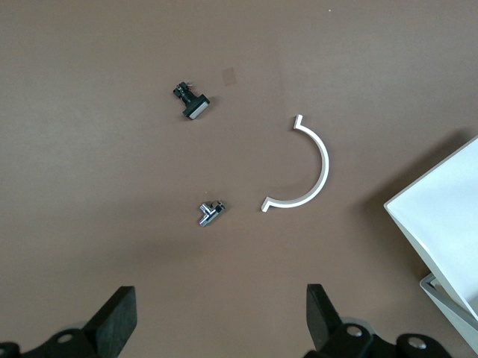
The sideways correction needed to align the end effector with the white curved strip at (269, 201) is 6.5 centimeters right.
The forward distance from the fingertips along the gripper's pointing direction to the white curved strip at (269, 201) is 39.5 centimeters.
